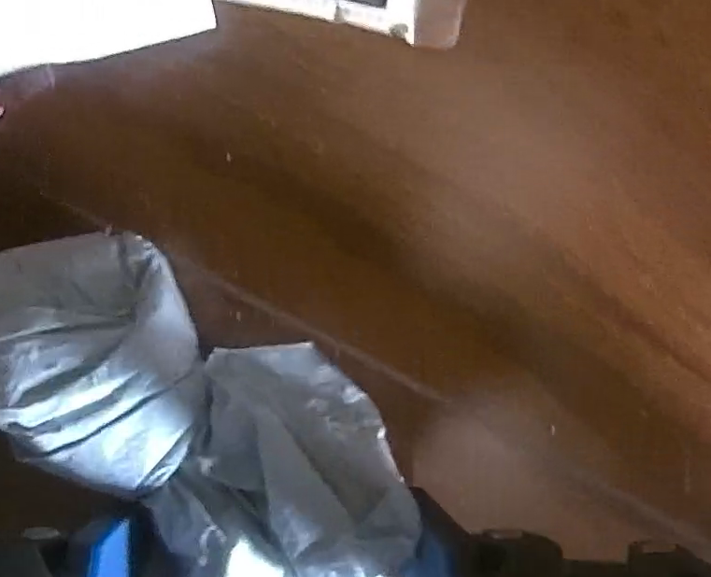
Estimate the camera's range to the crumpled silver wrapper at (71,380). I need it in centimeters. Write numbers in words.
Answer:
Eleven centimetres.
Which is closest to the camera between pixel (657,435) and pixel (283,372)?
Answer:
Pixel (283,372).
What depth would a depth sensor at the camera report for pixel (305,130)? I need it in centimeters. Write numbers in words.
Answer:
Sixteen centimetres.
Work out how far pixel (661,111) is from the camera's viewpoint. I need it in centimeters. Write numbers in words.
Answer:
Sixteen centimetres.
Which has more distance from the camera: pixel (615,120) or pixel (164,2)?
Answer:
Pixel (615,120).
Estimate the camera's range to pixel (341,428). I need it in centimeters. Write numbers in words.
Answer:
Thirteen centimetres.
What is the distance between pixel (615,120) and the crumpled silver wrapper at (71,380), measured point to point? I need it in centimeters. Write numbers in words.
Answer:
Fourteen centimetres.
